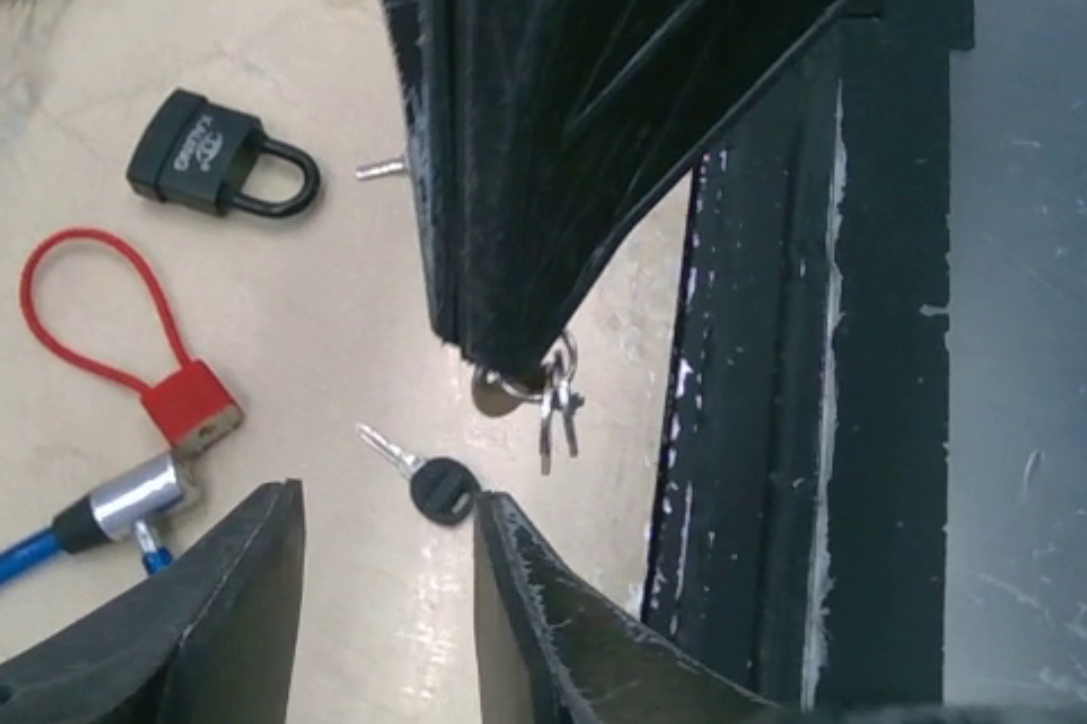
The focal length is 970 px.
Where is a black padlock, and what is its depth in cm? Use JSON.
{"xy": [192, 161], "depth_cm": 46.3}
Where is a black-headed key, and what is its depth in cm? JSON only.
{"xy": [445, 488], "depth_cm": 40.8}
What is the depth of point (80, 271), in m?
0.475
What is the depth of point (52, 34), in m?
0.539
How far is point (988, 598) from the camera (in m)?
0.369
